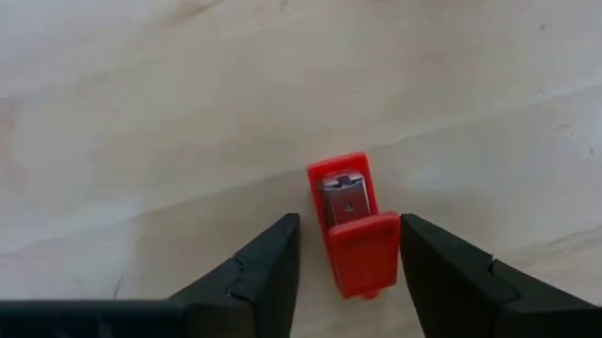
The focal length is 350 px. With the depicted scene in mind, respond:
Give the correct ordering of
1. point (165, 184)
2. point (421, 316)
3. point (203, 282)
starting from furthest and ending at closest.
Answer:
point (165, 184) → point (421, 316) → point (203, 282)

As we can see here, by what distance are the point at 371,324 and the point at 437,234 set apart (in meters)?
0.04

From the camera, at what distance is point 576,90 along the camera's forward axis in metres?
0.11

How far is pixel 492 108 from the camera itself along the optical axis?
0.11 m

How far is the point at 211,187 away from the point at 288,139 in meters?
0.03

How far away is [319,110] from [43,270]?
0.10 m

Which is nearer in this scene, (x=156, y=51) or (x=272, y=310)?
(x=272, y=310)

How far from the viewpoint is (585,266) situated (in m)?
0.11

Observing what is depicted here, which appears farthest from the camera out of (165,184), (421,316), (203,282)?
(165,184)

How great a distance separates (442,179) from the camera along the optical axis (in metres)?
0.11

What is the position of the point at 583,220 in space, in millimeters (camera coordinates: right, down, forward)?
(95, 17, 111)

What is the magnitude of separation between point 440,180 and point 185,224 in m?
0.08

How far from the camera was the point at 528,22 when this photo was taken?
4.23 inches

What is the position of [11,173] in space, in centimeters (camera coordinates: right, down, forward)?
(-8.4, 0.1, 10.4)

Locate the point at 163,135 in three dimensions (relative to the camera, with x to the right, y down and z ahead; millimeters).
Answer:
(-41, -10, 105)

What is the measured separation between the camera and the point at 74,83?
104mm

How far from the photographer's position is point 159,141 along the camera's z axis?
0.10 meters

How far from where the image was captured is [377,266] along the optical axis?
0.319 ft

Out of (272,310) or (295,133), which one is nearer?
(272,310)

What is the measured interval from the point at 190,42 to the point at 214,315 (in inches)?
3.39

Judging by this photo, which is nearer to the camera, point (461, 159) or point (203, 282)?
point (203, 282)

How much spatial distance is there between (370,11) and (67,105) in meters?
0.10

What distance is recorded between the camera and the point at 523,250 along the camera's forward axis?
11.1cm
